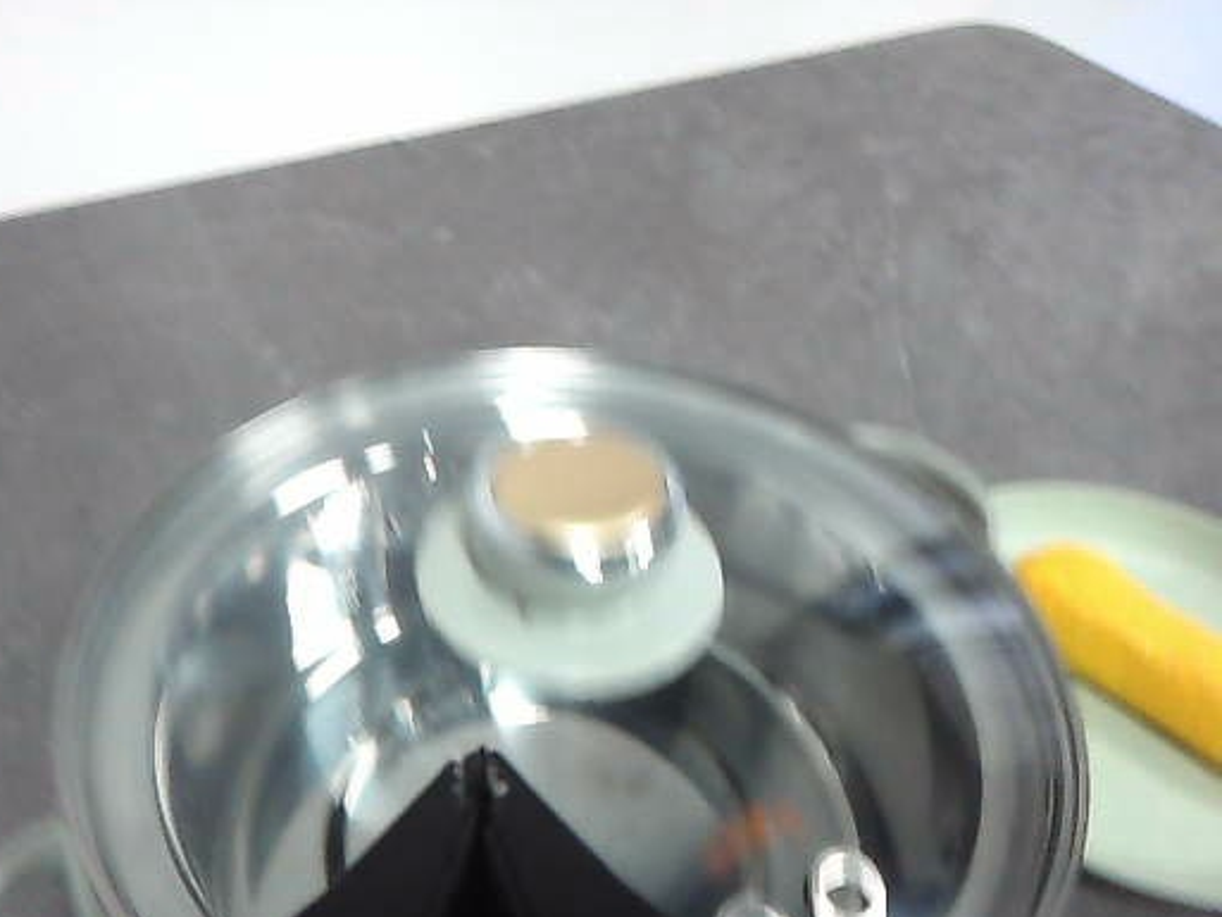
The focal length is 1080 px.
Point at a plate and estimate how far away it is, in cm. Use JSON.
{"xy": [1156, 796], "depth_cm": 39.1}
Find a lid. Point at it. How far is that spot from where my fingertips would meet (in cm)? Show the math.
Where the fingertips would meet: pixel (477, 789), depth: about 13.3 cm
Lid: pixel (753, 663), depth: about 35.9 cm
Ahead = object depth - fingertip depth = 35.9 - 13.3 = 22.6 cm
Right of the fingertips: about 9.2 cm
Down from the fingertips: about 0.4 cm
Straight-line distance = sqrt(ahead^2 + right^2 + down^2) = sqrt(22.6^2 + 9.2^2 + 0.4^2) = 24.4 cm
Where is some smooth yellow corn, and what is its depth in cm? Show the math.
Location: (1123, 639)
Edges: (1103, 687), (1163, 600)
Span in pixels = sqrt((1163 - 1103)^2 + (687 - 600)^2) = 106 px
Actual span: about 3.9 cm
Depth = focal length * actual span / span in pixels = 1080 * 3.9 / 106 = 39.7 cm
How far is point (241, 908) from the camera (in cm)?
27.8
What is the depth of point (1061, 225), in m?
0.68
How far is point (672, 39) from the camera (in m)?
0.79
